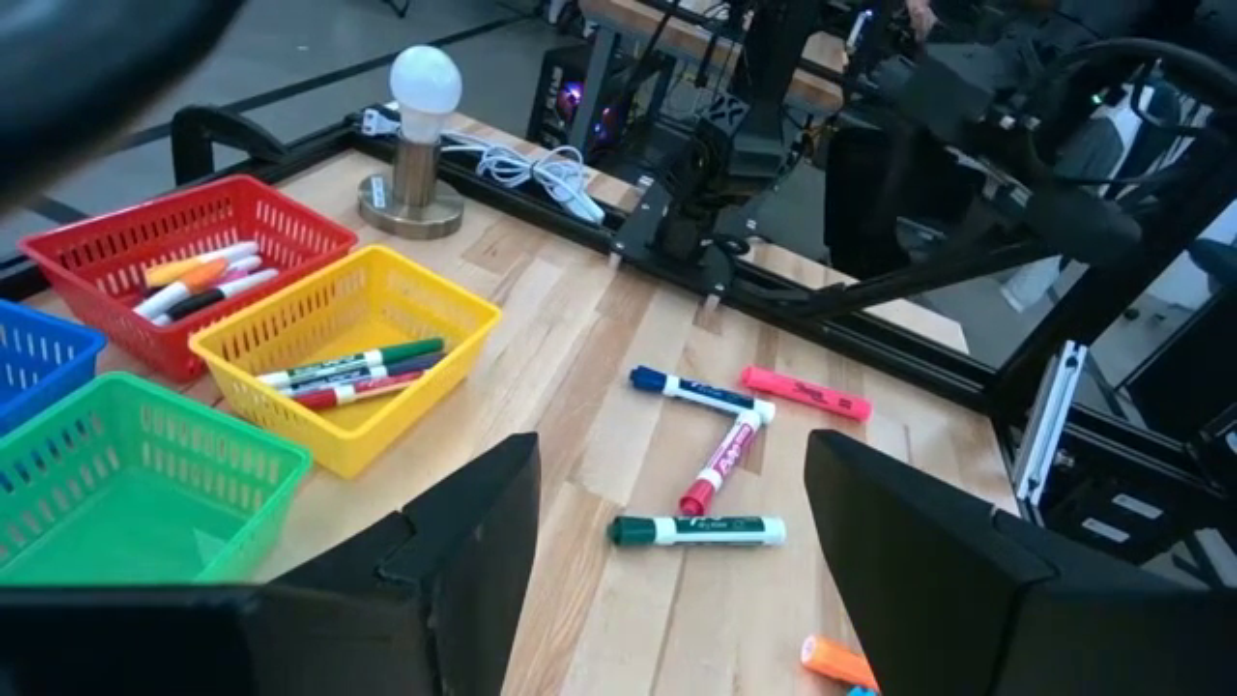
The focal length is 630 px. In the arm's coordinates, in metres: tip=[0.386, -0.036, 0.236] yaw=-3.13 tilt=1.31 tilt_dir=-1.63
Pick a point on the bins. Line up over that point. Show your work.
Bins: pixel (368, 308)
Spot straight below the gripper: below the image
Offset right in the image ≈ -0.150 m
Offset up in the image ≈ 0.317 m
Image right, in the arm's axes = (cos(yaw), sin(yaw)) = (cos(-3.13), sin(-3.13)) = (-1.000, -0.012)
Image up, in the arm's axes = (-sin(yaw), cos(yaw)) = (0.012, -1.000)
Move = offset right × image right + offset up × image up = -0.150 × (-1.000, -0.012) + 0.317 × (0.012, -1.000) = (0.154, -0.315) m
Goal = tip + move = (0.386, -0.036) + (0.154, -0.315) = (0.540, -0.351) m
Length of the move = √(0.154² + (-0.315)²) = 0.351 m
Lined up before the move (within 0.02 m)? 0.351 ≥ 0.02, so no
